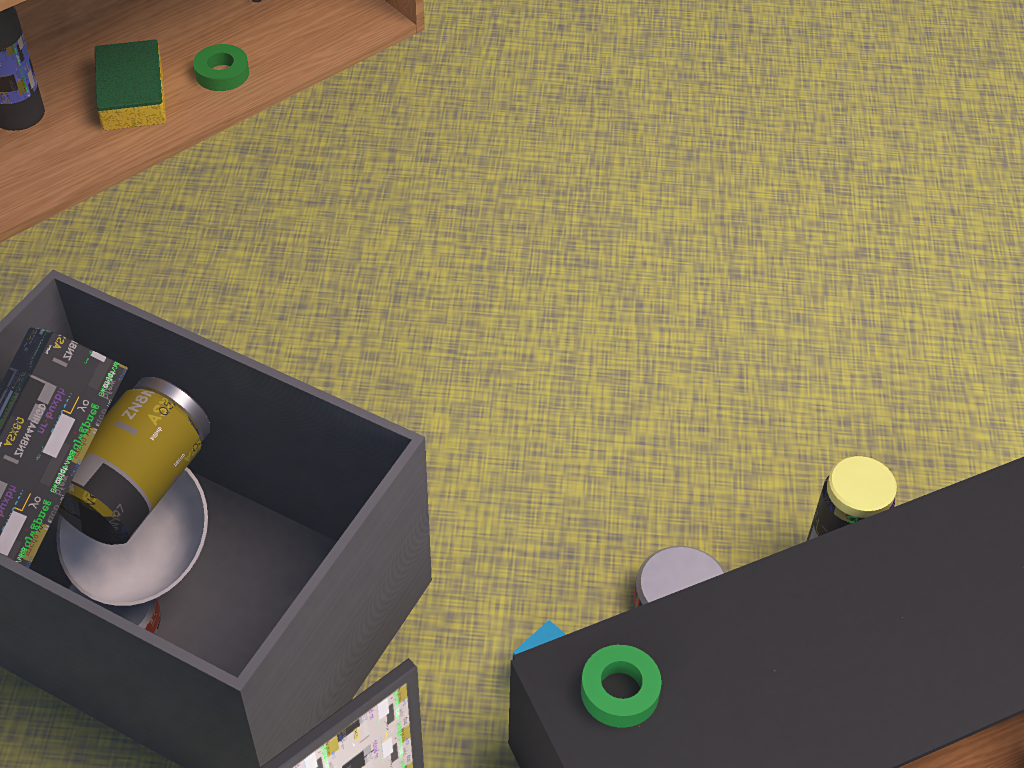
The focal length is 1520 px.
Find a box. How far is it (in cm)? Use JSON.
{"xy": [46, 431], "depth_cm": 118.4}
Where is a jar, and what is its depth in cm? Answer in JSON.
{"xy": [134, 460], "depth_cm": 125.3}
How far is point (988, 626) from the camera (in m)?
1.215
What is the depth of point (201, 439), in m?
1.319
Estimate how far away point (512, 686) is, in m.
1.213
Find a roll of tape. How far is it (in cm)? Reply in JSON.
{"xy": [612, 705], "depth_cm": 114.5}
